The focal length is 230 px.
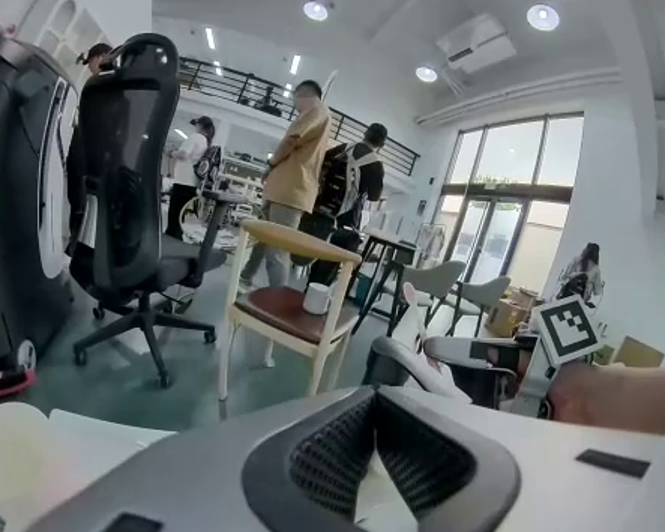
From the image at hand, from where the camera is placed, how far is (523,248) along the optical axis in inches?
128.87

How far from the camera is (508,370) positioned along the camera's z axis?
18.1 cm

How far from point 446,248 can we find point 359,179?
422.1 cm

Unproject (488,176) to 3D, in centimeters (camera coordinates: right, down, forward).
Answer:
(341.3, -206.1, 416.1)

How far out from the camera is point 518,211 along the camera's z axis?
3.463 metres

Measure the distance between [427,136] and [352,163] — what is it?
591.0 centimetres

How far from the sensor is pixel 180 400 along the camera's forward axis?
27.59 inches

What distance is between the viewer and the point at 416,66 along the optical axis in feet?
15.283

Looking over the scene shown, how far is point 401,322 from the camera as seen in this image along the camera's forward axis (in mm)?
2115

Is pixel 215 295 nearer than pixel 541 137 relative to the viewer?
Yes

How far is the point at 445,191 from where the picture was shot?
5.265 metres

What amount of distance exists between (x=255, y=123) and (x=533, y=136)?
5999 millimetres

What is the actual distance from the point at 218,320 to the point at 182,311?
53.9 cm

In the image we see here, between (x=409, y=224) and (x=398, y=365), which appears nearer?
(x=398, y=365)

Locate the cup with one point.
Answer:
[21,463]

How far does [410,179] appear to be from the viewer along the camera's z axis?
19.191ft

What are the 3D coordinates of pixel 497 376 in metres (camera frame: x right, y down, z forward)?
(0.175, 0.121, 0.190)

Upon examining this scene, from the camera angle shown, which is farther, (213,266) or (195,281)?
(213,266)
